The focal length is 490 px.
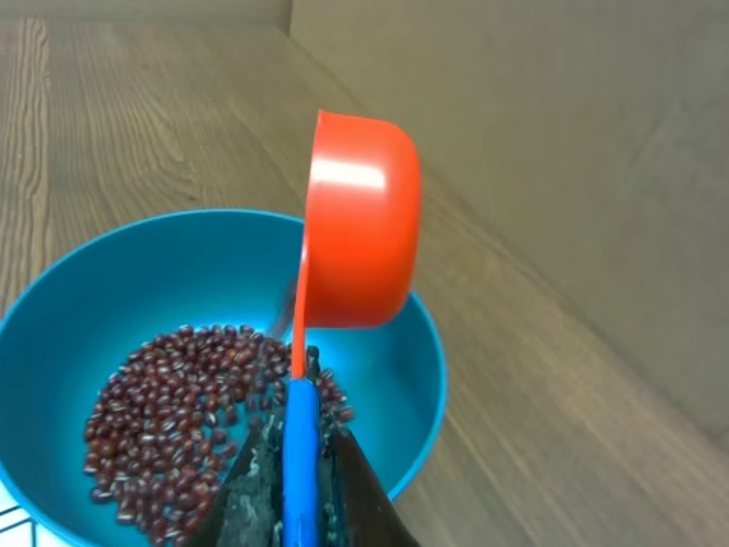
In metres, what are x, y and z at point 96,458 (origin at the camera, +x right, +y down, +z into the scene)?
(-0.111, 0.077, 0.195)

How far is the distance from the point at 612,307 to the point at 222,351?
0.285 meters

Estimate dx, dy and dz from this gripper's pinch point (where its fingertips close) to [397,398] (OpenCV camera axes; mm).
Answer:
(23, 20, 121)

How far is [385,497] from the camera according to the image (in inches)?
2.64

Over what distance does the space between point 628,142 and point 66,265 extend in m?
0.349

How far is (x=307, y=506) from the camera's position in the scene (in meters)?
0.066

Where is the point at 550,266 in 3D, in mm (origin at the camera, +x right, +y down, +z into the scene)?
(152, -6, 422)

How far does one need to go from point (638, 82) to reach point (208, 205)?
332 mm

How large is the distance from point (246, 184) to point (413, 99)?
218mm

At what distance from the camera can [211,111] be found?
22.21 inches

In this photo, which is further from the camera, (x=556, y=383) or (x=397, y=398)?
(x=556, y=383)

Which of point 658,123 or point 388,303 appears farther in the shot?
point 658,123

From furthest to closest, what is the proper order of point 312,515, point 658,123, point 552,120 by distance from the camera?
1. point 552,120
2. point 658,123
3. point 312,515

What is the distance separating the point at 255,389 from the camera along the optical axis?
0.238 metres

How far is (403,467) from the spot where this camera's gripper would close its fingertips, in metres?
0.083

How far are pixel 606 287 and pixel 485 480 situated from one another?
7.24 inches

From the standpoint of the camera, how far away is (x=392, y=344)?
226 mm

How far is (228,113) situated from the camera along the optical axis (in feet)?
1.866

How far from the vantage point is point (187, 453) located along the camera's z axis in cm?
20.5

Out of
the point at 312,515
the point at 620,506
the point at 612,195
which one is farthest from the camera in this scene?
the point at 612,195

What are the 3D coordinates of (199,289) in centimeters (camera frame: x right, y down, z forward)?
(-8.7, 0.8, 25.4)

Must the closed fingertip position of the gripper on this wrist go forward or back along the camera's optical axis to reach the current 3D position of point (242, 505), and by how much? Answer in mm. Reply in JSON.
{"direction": "back", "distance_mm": 32}

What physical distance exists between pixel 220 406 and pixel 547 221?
306 mm

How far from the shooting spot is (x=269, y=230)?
247 millimetres

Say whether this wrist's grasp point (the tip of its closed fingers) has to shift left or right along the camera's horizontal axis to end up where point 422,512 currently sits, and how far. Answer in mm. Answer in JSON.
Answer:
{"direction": "right", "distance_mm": 39}

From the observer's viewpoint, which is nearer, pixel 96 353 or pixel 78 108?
pixel 96 353

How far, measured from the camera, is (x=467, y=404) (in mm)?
314
